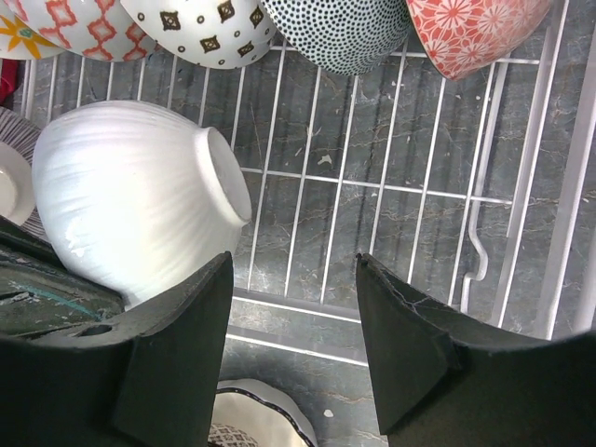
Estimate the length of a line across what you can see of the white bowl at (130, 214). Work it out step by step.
Physical size ≈ 9.3 cm
Edge pixels: (48, 236), (228, 145)
Size in pixels = √((228 - 48)² + (236 - 145)²) = 202 px
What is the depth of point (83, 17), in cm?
20.4
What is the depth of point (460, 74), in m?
0.18
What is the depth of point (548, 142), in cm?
25.3
